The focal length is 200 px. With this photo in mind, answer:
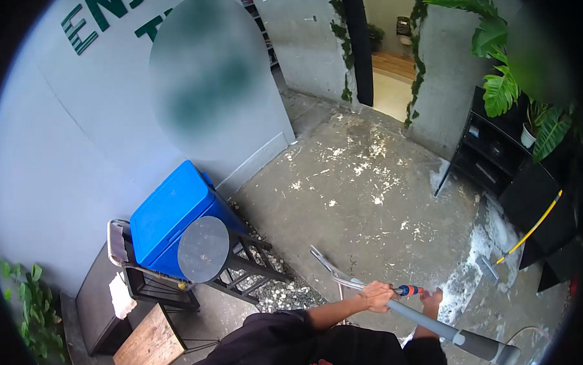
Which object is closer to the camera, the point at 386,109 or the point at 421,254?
the point at 421,254

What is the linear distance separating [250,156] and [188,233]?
104.3 centimetres

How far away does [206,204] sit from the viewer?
1.01 m

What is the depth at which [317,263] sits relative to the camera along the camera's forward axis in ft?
4.24

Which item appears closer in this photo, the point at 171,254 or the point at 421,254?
the point at 171,254

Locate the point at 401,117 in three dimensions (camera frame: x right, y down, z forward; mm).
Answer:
(1275, -765, 1944)

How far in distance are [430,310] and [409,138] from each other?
1.75m

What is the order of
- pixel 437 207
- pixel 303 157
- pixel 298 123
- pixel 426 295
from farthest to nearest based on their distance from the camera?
pixel 298 123 → pixel 303 157 → pixel 437 207 → pixel 426 295

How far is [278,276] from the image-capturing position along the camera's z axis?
1.20 meters

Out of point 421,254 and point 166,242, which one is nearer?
point 166,242

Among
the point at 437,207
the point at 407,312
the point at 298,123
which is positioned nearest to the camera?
the point at 407,312

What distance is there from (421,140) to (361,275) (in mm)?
1337

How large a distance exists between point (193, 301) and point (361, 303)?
1576 millimetres

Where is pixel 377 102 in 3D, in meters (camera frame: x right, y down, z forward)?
(0.990, -0.942, 2.004)

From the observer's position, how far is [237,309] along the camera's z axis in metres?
1.25

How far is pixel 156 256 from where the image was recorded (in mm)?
917

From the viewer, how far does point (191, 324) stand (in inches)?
47.61

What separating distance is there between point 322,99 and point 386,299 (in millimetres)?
2501

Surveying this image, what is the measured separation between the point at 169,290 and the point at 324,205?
1715mm

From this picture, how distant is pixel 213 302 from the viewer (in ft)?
4.20

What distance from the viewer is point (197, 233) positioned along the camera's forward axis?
0.83m

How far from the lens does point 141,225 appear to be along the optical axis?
100.0 cm

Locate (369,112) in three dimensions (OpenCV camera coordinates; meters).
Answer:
(0.913, -0.826, 2.080)
